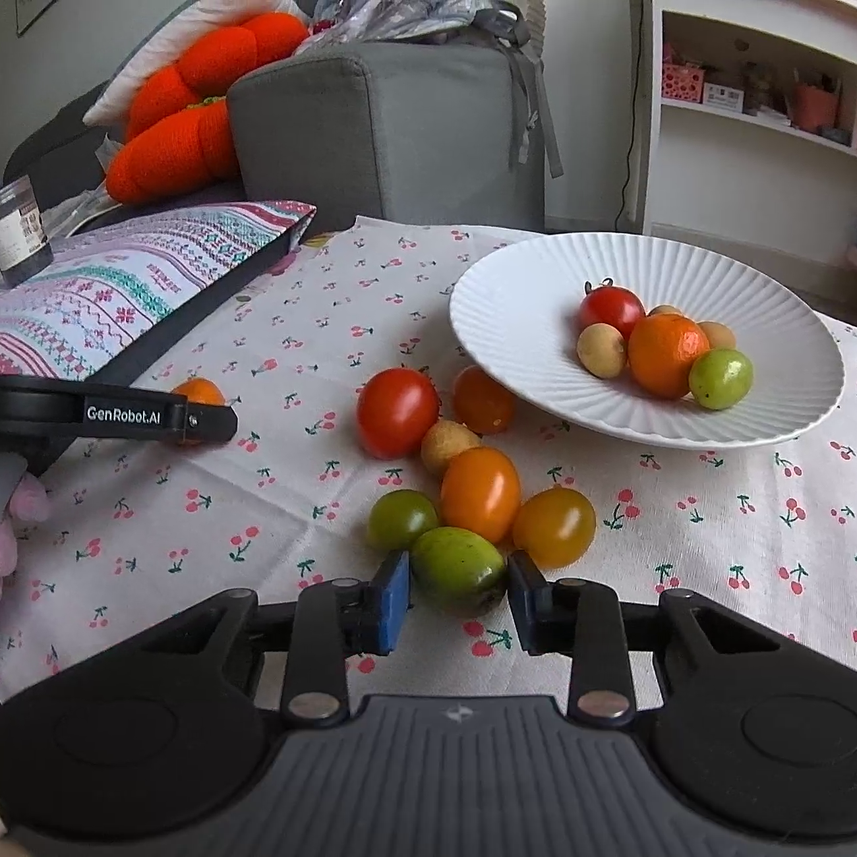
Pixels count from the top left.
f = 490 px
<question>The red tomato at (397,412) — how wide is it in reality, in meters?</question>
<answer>0.037</answer>
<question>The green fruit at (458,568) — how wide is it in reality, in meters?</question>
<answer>0.030</answer>
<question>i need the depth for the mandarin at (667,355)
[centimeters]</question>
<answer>21.4</answer>
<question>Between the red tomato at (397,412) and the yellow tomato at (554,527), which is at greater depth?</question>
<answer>red tomato</answer>
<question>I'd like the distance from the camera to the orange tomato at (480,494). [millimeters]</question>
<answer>178</answer>
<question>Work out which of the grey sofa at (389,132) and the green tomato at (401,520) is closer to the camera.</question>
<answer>green tomato</answer>
